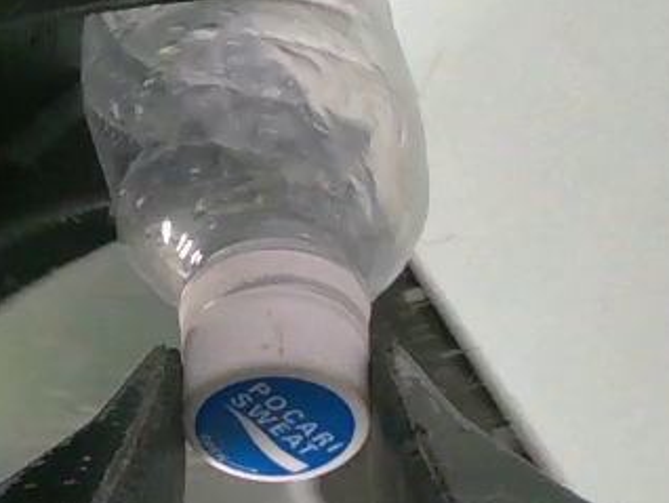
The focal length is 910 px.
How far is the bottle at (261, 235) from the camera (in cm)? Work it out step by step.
Actual span ≈ 5.9 cm
Edges: (134, 261), (425, 202)
Span in pixels = √((425 - 134)² + (261 - 202)²) = 297 px
Distance = focal length · actual span / span in pixels = 910 · 5.9 / 297 = 18.1 cm
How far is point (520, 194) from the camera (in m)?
0.39
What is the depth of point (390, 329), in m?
0.44
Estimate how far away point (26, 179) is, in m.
0.20
